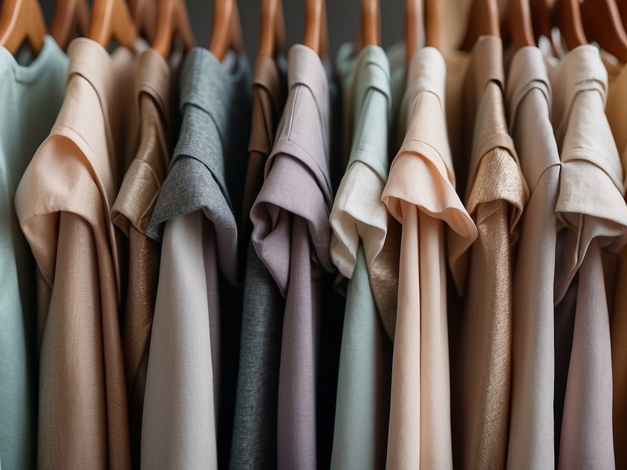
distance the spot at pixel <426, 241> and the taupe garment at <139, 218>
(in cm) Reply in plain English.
That's roughly 23.4 centimetres.

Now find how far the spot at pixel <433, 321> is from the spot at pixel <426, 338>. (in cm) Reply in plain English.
That's roughly 1.6 centimetres.

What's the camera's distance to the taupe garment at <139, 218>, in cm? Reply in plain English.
76.1 centimetres from the camera.

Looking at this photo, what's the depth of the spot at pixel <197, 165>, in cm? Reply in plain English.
74.4 centimetres from the camera.

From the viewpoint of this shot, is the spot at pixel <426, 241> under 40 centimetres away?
no

